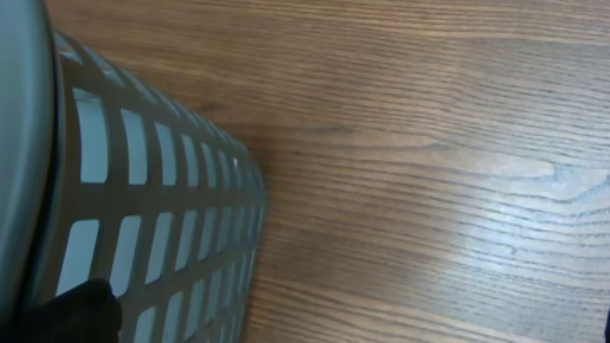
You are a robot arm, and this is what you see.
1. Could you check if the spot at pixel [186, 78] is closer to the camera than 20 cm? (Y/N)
N
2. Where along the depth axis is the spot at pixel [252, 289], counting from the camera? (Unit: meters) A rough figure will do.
about 0.36 m
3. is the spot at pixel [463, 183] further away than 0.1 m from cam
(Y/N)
Y
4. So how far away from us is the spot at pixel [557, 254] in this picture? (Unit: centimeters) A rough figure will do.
about 31 cm
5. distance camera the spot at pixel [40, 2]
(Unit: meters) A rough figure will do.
about 0.08 m
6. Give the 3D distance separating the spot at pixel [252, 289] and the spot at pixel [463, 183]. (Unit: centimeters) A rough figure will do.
about 18 cm
